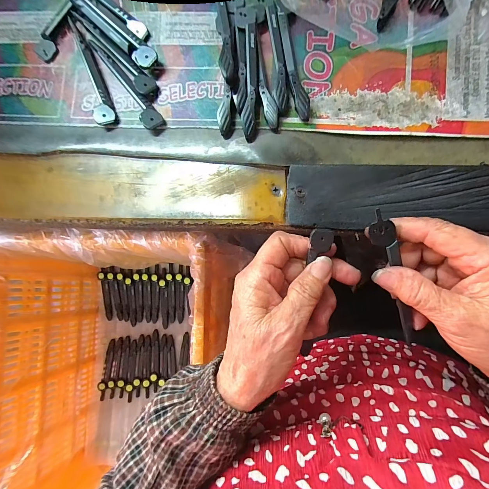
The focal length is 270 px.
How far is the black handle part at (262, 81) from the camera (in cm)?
21.6
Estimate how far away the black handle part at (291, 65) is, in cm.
21.6
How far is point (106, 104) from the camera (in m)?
0.23
